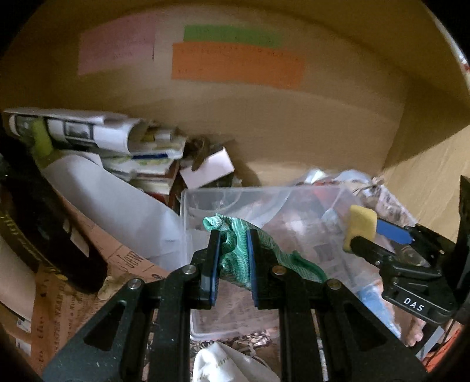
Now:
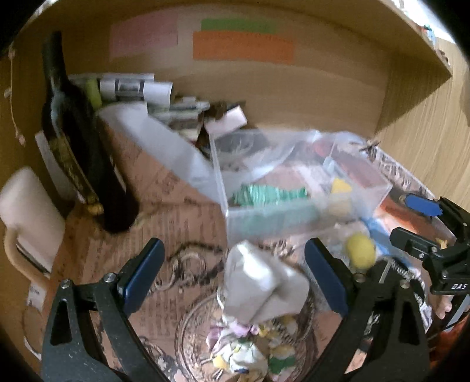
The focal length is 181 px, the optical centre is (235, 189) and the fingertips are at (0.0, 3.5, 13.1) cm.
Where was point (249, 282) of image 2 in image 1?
out of view
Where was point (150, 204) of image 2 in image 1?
[117, 269]
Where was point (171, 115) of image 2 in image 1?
[133, 168]
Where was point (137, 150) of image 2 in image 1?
[91, 219]
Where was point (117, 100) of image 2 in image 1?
[69, 144]
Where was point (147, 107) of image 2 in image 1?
[102, 158]
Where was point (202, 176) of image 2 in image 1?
[175, 239]
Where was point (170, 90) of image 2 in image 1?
[127, 136]
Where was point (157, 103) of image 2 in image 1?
[116, 151]
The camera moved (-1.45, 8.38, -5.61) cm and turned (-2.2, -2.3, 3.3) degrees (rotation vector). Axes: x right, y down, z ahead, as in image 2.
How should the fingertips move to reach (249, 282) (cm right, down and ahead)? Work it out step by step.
Match in image 1: out of view, so can't triangulate
Depth by eye: about 12.8 cm
Right of the camera: about 1.1 cm
Down from the camera: about 7.2 cm
Offset = (right, down, depth) - fingertips = (1.1, 7.2, 12.8) - (0.0, 3.5, 13.1) = (1.1, 3.7, -0.3) cm
Between the fingers? no
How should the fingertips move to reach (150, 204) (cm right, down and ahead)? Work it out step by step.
Match in image 1: (117, 269)
Lens distortion: too large to triangulate
Depth by eye: about 25.3 cm
Right of the camera: about -12.9 cm
Down from the camera: about 2.2 cm
Offset = (right, down, depth) - fingertips = (-12.9, 2.2, 25.3) - (0.0, 3.5, 13.1) = (-12.9, -1.3, 12.2) cm
Between the fingers? no
